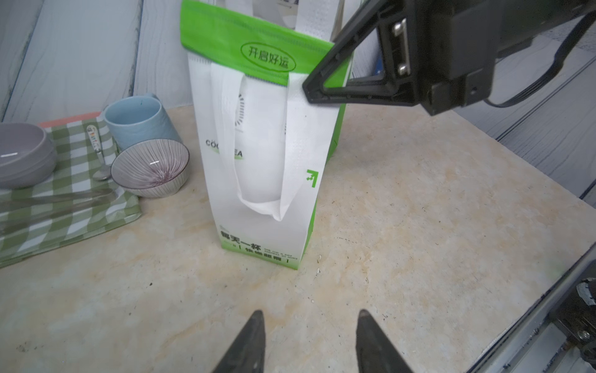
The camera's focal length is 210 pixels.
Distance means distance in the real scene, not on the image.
| Distance (the spot at pixel (301, 189), the spot at pixel (470, 125)) | 69.2 cm |
| the spot at pixel (320, 66) camera range | 13.1 cm |
| the spot at pixel (543, 225) distance to camera | 42.9 cm |
| the spot at pixel (89, 252) depth (from camera) | 28.6 cm |
| the spot at pixel (301, 189) camera distance | 19.6 cm |
